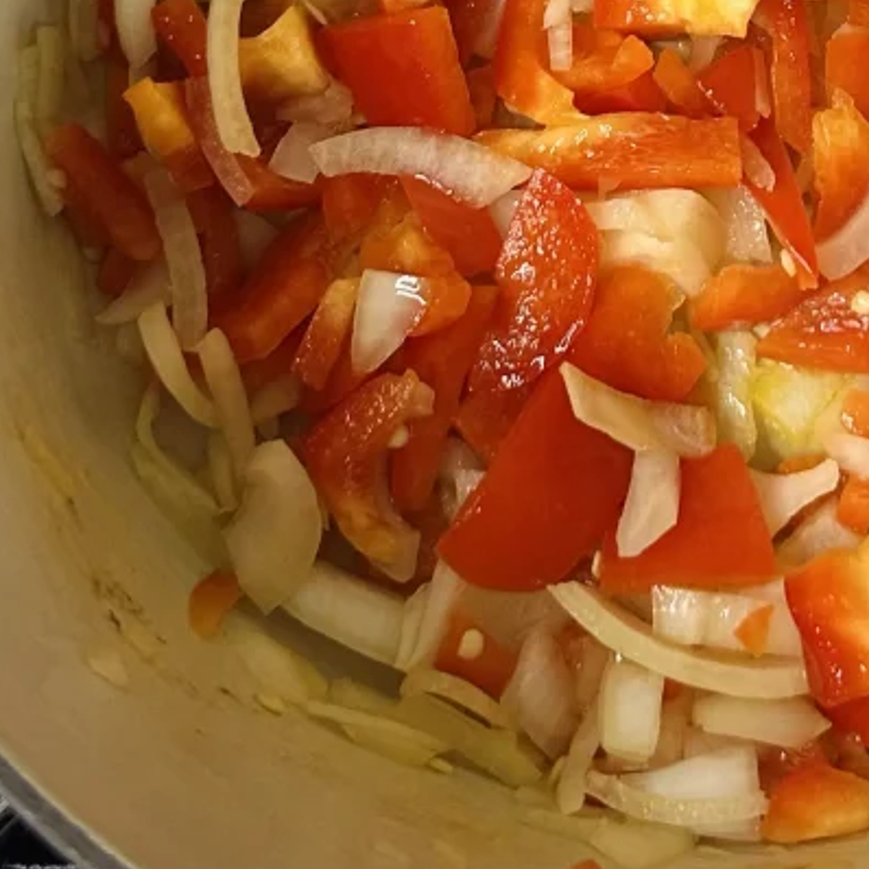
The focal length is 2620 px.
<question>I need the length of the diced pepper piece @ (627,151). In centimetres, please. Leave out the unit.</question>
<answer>4.1</answer>
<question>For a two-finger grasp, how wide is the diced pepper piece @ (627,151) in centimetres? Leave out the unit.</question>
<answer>1.2</answer>
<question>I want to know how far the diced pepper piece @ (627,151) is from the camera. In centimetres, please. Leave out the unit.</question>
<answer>40.6</answer>
